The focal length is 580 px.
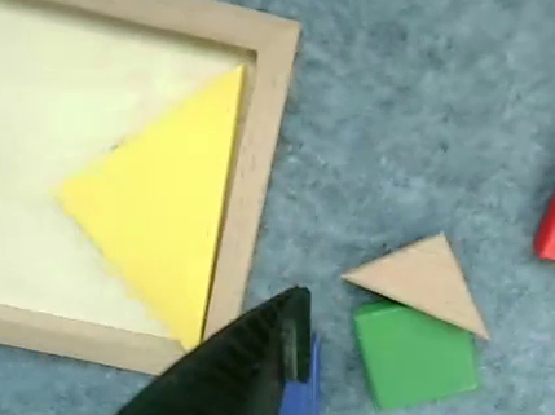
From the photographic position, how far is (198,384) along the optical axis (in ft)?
0.315

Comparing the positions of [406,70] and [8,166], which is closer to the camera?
[406,70]

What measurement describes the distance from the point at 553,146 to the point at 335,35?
0.237 ft

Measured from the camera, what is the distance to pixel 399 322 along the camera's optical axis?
18.3 centimetres

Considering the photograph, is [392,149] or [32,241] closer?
[392,149]

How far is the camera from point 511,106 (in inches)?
6.42

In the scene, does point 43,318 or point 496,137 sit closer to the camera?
point 496,137

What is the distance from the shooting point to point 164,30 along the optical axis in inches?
6.43

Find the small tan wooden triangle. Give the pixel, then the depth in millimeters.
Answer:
[423,279], 174 millimeters

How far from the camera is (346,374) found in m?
0.203

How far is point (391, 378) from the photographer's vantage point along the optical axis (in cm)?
18.8

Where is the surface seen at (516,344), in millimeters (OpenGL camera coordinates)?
(81, -47, -191)

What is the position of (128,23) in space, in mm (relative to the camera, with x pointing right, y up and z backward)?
(-41, 51, -167)

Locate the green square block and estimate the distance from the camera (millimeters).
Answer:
(413, 354), 185 millimeters

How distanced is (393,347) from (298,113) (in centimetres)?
8.0

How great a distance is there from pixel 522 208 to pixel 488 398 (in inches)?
2.85

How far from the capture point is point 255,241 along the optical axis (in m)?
0.184

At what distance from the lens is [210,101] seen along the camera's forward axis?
0.541 feet

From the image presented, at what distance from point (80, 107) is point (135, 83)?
18mm
